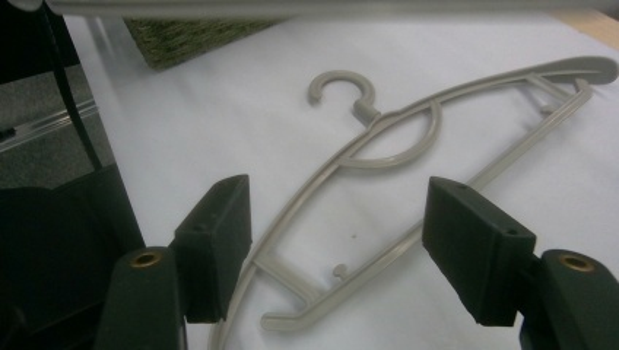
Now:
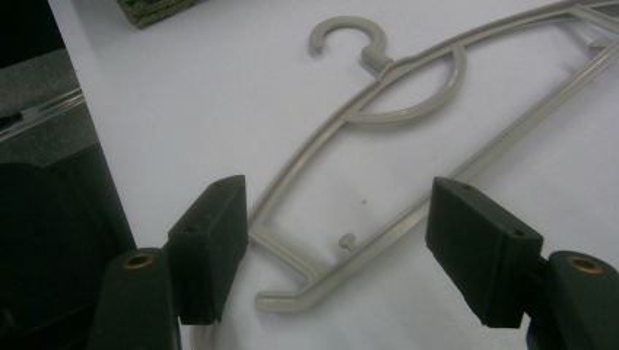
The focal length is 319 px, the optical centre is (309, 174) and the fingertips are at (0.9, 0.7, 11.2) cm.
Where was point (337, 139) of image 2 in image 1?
[332, 182]
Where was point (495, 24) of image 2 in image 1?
[466, 85]
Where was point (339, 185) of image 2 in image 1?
[333, 222]
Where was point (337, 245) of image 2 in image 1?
[331, 274]
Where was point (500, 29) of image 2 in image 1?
[470, 90]
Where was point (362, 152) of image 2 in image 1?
[354, 193]
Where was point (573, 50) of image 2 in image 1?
[529, 110]
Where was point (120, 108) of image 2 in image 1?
[138, 144]
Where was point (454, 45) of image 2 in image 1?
[432, 102]
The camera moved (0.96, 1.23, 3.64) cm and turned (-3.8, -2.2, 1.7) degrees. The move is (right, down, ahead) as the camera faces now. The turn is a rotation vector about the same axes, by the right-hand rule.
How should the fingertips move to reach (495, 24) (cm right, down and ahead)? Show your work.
Same point in image 1: (466, 85)
Lens distortion: small
Without the rotation = (466, 85) rotated by (3.8, 2.2, -1.7) degrees = (482, 55)
Parallax in y = 55 - 24 = 31 px
Pixels from centre = 55 - 174 = -119 px
Depth = (focal length * move down - pixels from centre * move ahead) / parallax = (319 * 1.23 - (-119) * 3.64) / 31 = (392.37 - (-433.16)) / 31 = 825.53 / 31 = 26.6 cm
Right of the camera: about 15.8 cm
Down from the camera: about -12.8 cm
Offset = (right, down, depth) - fingertips = (15.8, -12.8, 26.6) - (0.9, 0.7, 11.2) = (14.9, -13.5, 15.4) cm
Between the fingers? no
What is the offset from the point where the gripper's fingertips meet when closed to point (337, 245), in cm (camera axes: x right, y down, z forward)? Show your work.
Same point in image 1: (331, 274)
Lens distortion: small
Without the rotation = (331, 274) rotated by (3.8, 2.2, -1.7) degrees = (345, 251)
Parallax in x = 345 - 337 = 8 px, too small to triangulate
Depth: about 19.3 cm
Right of the camera = (x - centre x) * depth / focal length = (337 - 309) * 19.3 / 319 = 1.7 cm
Down from the camera = (y - centre y) * depth / focal length = (245 - 174) * 19.3 / 319 = 4.3 cm
Offset = (right, down, depth) - fingertips = (1.7, 4.3, 19.3) - (0.9, 0.7, 11.2) = (0.8, 3.6, 8.1) cm
Between the fingers? no
